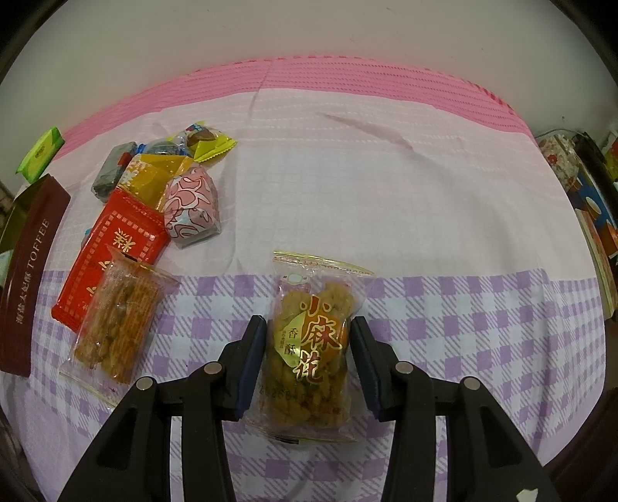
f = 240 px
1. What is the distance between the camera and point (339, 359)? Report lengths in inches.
Roughly 3.9in
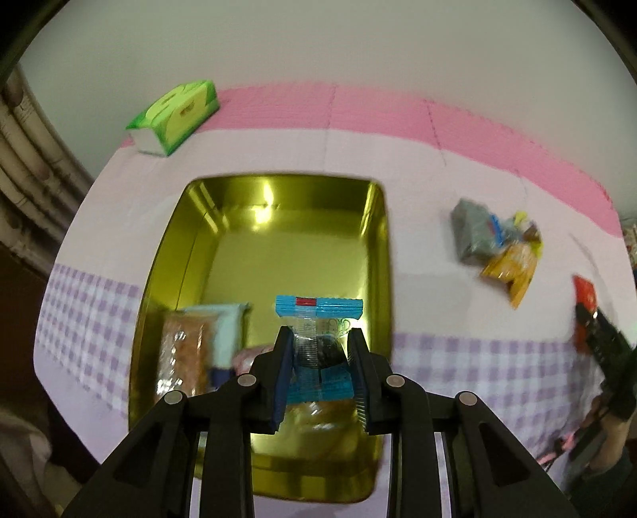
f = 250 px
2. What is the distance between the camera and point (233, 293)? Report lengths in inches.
Roughly 7.9in
